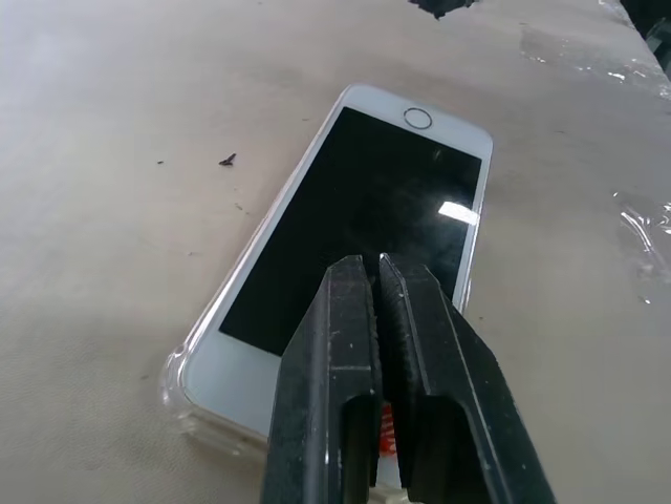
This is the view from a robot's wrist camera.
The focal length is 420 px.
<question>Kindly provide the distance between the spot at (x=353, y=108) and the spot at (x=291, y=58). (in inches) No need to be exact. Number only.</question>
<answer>2</answer>
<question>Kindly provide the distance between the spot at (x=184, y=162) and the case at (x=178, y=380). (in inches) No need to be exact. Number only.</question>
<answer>3</answer>
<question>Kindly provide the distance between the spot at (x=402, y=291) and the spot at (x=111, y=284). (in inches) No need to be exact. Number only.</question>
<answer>3</answer>
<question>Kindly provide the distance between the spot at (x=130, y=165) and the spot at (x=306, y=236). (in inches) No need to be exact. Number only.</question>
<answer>2</answer>
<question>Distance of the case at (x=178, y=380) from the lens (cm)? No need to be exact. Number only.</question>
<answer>9</answer>
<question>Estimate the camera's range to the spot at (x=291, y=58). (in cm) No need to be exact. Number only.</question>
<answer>17</answer>
